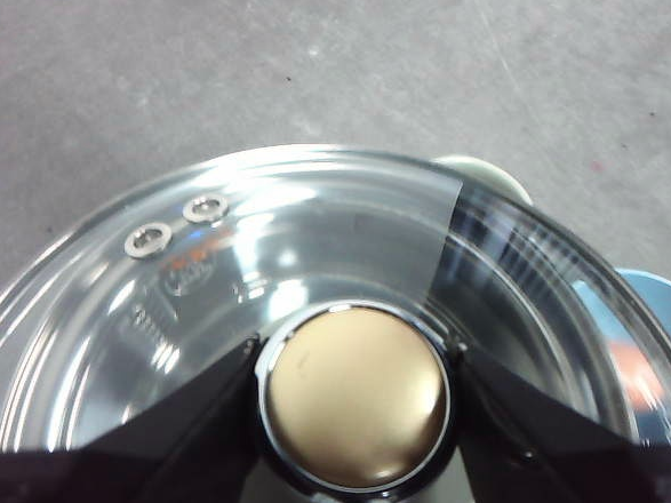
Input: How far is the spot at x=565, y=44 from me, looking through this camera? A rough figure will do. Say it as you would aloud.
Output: forty-nine centimetres
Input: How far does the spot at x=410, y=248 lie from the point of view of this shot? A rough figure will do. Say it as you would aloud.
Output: twenty-one centimetres
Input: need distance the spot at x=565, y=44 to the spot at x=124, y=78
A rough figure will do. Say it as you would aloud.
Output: forty centimetres
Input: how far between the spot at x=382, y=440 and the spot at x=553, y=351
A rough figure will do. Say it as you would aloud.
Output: nine centimetres
